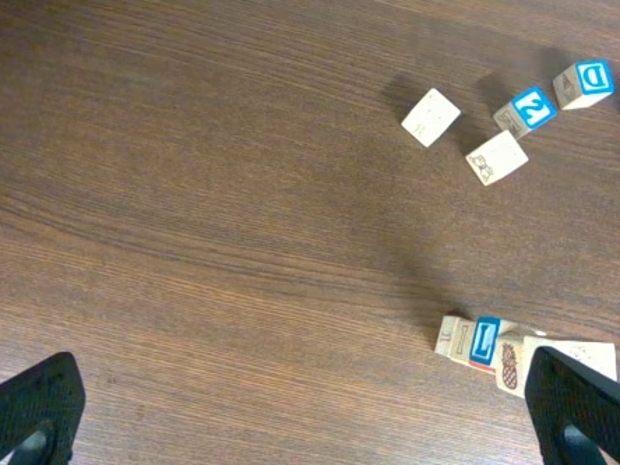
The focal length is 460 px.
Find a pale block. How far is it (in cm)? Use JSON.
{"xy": [436, 113], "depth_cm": 36.5}
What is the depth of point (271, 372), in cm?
34.8
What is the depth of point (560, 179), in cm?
39.8
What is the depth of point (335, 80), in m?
0.397
